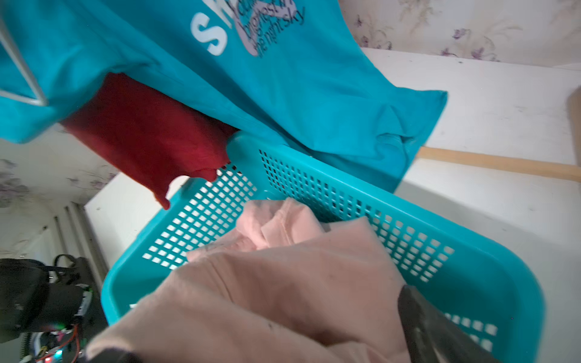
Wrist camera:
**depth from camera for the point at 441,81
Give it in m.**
The point at 441,81 sits about 0.385 m away.

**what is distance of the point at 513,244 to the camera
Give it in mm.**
I'd estimate 236 mm.

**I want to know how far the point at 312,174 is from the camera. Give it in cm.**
Depth: 24.7 cm.

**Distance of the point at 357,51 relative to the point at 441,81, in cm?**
Approximately 16.9 cm.

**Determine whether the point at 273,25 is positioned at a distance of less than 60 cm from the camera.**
Yep

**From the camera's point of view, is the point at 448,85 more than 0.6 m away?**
Nope

